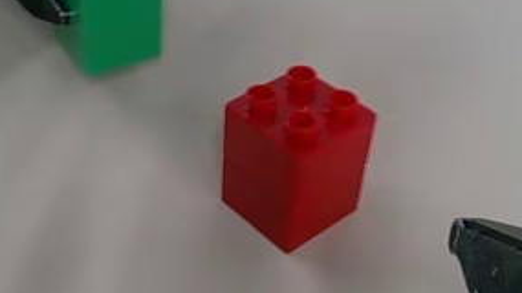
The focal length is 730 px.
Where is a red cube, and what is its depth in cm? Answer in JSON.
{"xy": [299, 134], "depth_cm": 18.9}
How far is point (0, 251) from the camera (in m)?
0.21
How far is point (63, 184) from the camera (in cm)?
23.5
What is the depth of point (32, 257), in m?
0.21
